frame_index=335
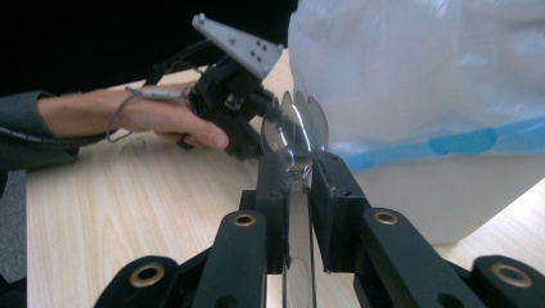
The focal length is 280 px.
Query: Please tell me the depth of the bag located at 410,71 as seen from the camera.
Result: 15.6 centimeters
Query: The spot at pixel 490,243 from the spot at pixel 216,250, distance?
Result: 33.4 centimeters
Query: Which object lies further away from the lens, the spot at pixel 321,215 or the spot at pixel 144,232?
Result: the spot at pixel 144,232
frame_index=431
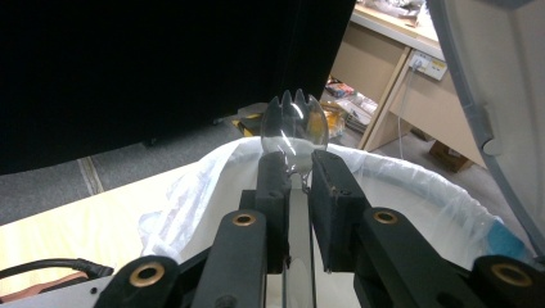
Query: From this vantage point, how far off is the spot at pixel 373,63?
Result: 160.0 centimeters
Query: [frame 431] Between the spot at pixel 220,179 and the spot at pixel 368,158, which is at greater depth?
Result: the spot at pixel 368,158
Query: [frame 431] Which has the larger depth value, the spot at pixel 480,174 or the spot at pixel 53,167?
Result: the spot at pixel 480,174
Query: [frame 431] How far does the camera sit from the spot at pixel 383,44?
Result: 151.6 centimeters
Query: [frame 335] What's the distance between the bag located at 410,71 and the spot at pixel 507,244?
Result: 25.0 centimeters
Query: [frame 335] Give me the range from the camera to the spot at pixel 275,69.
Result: 48.8 centimeters
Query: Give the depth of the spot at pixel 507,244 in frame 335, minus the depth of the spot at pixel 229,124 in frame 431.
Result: -137.9 centimeters
